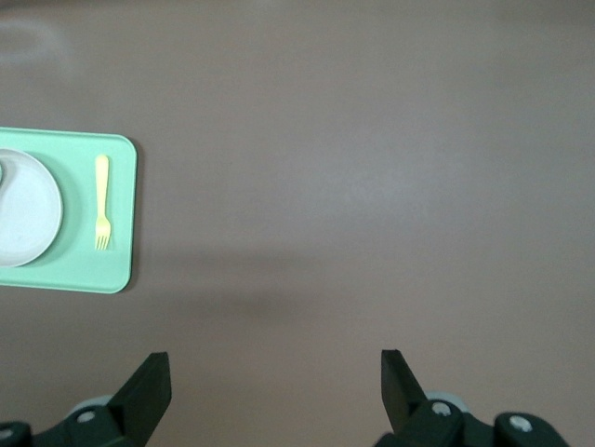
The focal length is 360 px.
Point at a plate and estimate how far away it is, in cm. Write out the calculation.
Location: (30, 193)
Edge pixels: (31, 155), (31, 261)
Apparent size = 261 - 155 = 106 px
Real size: about 17.7 cm
Depth = focal length * real size / apparent size = 360 * 17.7 / 106 = 60.1 cm
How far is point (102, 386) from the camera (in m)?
0.62
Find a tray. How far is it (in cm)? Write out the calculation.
Location: (71, 265)
Edge pixels: (61, 288), (69, 132)
Apparent size = sqrt((69 - 61)^2 + (288 - 132)^2) = 156 px
Real size: about 26.7 cm
Depth = focal length * real size / apparent size = 360 * 26.7 / 156 = 61.6 cm
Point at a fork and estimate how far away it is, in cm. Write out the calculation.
Location: (102, 162)
Edge pixels: (102, 250), (103, 155)
Apparent size = sqrt((103 - 102)^2 + (250 - 155)^2) = 95 px
Real size: about 16.0 cm
Depth = focal length * real size / apparent size = 360 * 16.0 / 95 = 60.6 cm
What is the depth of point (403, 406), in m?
0.12
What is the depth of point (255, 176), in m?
0.60
